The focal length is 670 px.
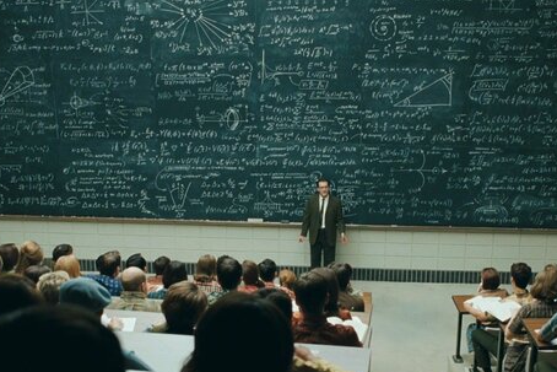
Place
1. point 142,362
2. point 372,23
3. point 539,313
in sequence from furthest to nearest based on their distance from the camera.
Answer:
point 372,23 → point 539,313 → point 142,362

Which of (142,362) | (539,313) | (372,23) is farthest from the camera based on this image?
(372,23)

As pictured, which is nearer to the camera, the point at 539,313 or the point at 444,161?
the point at 539,313

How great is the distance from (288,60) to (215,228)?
7.42 feet

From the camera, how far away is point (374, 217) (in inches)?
326

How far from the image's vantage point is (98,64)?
324 inches

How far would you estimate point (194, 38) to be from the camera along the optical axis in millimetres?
8062

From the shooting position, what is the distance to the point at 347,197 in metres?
8.27

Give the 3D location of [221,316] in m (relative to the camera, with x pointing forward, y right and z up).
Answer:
(1.77, -0.15, -0.34)

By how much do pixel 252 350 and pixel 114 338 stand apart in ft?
1.73

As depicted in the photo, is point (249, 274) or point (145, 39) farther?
point (145, 39)

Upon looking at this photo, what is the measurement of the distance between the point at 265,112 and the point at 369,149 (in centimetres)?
133

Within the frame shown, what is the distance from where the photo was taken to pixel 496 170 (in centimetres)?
808

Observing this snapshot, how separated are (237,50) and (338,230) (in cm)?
247

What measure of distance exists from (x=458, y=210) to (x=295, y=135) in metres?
2.18

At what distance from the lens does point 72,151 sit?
27.7 feet

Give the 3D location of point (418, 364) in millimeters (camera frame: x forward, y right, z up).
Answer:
(6317, 1322, -1674)

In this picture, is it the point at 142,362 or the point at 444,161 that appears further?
the point at 444,161

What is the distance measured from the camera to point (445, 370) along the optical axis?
20.4 ft

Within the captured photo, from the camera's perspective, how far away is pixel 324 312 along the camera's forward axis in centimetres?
420

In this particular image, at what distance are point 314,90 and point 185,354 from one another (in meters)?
5.36

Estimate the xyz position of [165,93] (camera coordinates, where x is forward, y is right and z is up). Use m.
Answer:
(8.21, -1.38, 1.12)

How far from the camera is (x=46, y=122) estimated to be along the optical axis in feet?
27.6
